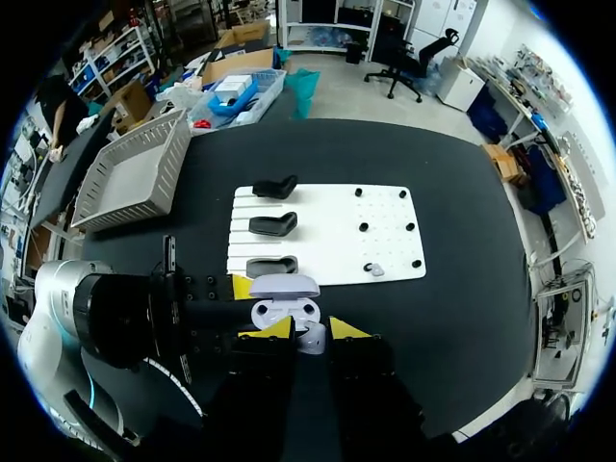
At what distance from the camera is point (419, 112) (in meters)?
1.58

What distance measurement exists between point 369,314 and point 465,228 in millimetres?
260

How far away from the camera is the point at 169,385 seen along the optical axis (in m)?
0.21

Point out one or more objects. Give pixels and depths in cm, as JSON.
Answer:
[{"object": "board", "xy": [385, 226], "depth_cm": 30.2}, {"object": "open case", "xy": [286, 308], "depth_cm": 12.9}, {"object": "small pale earbud", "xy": [310, 339], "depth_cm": 10.7}]

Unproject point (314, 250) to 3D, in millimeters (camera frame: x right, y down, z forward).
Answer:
(3, 13, 286)

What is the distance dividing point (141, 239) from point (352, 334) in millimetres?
407

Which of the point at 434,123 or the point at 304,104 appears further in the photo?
the point at 434,123

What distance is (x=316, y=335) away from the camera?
0.352ft

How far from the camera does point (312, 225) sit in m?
0.30

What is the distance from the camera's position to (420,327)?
26.2 cm

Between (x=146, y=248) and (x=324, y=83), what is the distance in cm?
221.0

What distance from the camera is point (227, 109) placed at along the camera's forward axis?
517 mm

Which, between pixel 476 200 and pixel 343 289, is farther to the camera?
pixel 476 200

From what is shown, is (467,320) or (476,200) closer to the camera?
(467,320)

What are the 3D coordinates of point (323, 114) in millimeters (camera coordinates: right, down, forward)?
(98, -1073, 1462)

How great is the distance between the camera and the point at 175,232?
0.974 feet

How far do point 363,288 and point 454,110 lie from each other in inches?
112.88

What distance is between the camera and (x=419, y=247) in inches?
11.54
